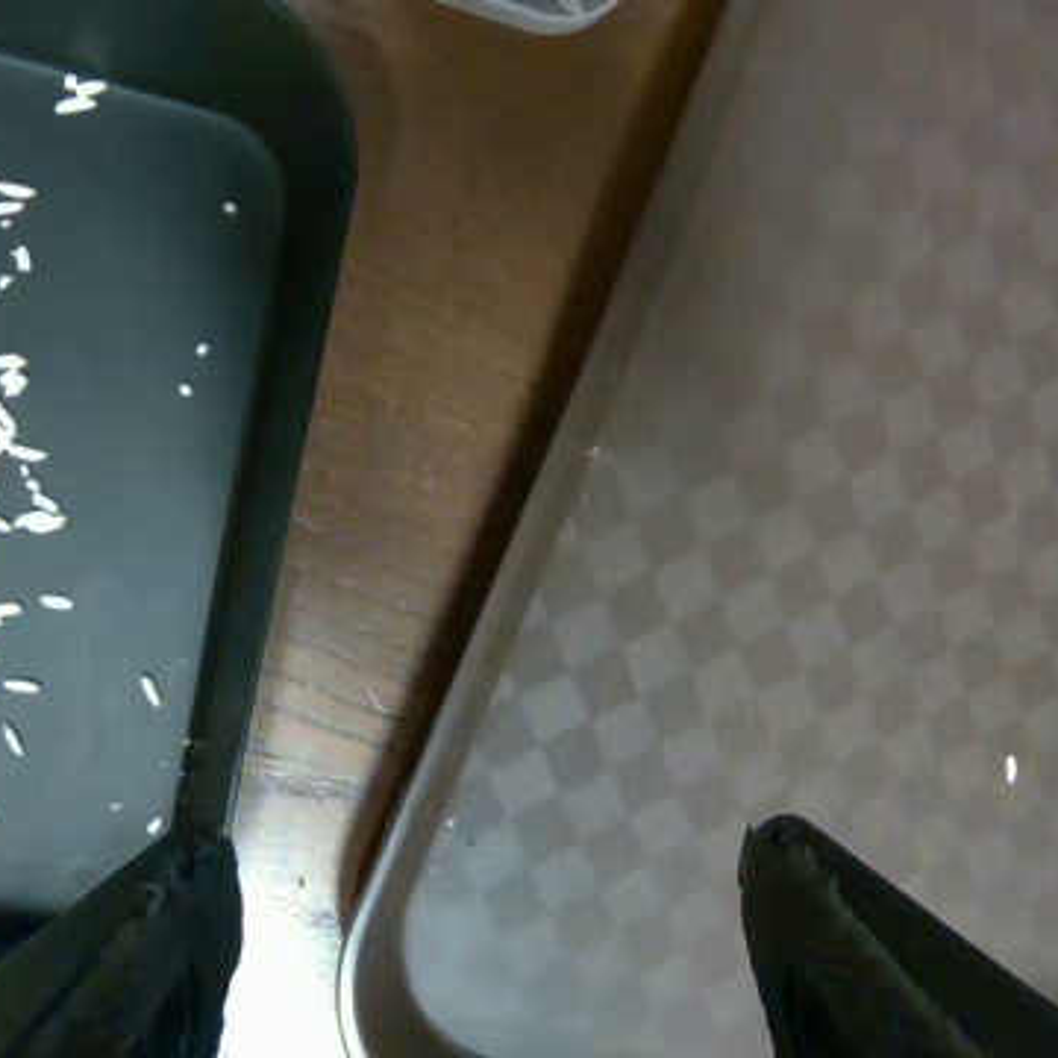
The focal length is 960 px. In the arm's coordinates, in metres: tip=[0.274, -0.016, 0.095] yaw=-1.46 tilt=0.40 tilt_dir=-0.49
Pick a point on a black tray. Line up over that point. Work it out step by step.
Black tray: pixel (166, 274)
Going straight down, the gripper lands at: (356, 630)
Gap right in the image ~ -0.036 m
Gap up in the image ~ 0.069 m
Image right, in the arm's axes = (cos(yaw), sin(yaw)) = (cos(-1.46), sin(-1.46)) = (0.111, -0.994)
Image up, in the arm's axes = (-sin(yaw), cos(yaw)) = (0.994, 0.111)
Move = gap right * image right + gap up * image up = -0.036 * (0.111, -0.994) + 0.069 * (0.994, 0.111) = (0.065, 0.043) m
New position = tip + move = (0.274, -0.016) + (0.065, 0.043) = (0.339, 0.027) m
Length of the move = sqrt(0.065**2 + 0.043**2) = 0.078 m
Lined up before moving (within 0.02 m)? 0.078 >= 0.02, so no
